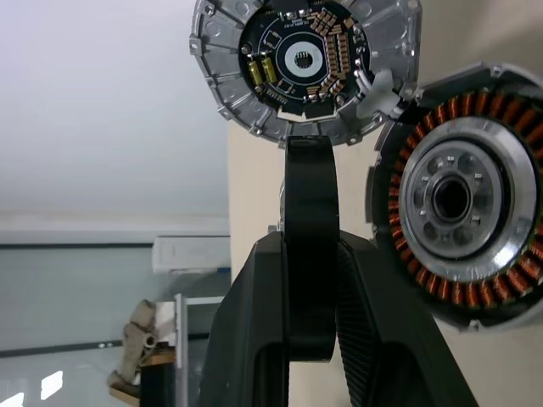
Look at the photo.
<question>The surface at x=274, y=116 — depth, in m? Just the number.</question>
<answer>0.163</answer>
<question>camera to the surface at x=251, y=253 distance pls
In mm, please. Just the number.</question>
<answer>80</answer>
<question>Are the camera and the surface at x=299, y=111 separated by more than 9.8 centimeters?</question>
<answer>Yes.</answer>
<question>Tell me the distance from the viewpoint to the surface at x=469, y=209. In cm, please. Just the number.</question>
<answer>11.8</answer>
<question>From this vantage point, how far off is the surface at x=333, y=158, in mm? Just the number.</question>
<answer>100</answer>
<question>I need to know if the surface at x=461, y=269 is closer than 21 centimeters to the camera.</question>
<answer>Yes.</answer>
